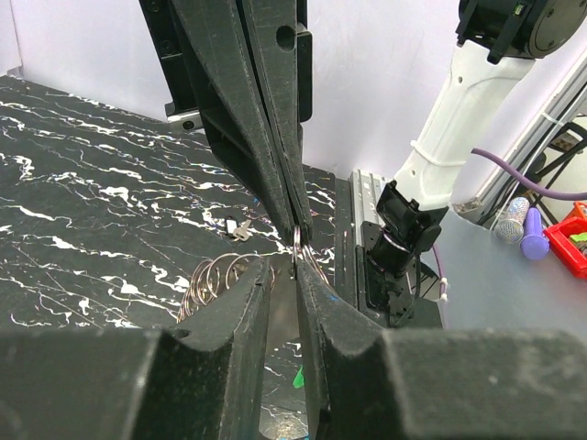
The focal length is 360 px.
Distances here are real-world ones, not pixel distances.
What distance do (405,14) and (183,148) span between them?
46.4cm

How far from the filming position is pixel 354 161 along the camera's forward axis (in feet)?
2.619

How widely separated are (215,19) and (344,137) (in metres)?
0.658

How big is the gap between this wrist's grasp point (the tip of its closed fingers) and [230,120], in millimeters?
70

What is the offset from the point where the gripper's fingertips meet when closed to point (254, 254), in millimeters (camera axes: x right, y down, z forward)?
(-45, 27, 373)

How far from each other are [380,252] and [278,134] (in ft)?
1.454

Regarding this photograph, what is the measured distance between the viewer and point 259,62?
0.457ft

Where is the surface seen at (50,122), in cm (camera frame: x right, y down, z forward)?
(-42.0, -17.9, 63.2)

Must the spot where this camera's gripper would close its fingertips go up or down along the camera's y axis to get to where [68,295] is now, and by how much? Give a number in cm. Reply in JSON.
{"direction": "down", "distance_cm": 6.2}

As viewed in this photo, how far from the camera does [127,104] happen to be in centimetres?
76.9

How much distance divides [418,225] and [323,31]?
1.315 feet

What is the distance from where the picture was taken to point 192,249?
19.49 inches

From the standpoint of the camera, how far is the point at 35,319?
0.361m

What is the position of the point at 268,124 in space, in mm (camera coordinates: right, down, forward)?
(-7, -39, 144)

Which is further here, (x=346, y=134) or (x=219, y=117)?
(x=346, y=134)

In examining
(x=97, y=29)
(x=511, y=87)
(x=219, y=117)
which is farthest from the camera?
(x=97, y=29)

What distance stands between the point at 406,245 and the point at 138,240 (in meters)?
0.372

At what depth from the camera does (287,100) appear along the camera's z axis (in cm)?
14.3

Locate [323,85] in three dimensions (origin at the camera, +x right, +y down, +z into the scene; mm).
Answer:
(72, -269, 703)

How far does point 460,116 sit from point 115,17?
25.43 inches

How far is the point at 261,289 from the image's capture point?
0.113 metres

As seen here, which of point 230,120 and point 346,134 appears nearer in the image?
point 230,120

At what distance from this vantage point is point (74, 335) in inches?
1.32

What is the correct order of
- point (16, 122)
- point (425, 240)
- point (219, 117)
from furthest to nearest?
point (16, 122) > point (425, 240) > point (219, 117)

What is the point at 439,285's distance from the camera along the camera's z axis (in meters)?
0.588

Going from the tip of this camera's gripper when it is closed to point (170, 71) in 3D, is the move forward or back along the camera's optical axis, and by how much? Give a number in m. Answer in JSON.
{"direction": "forward", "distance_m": 0.021}

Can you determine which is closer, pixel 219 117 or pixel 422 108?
pixel 219 117
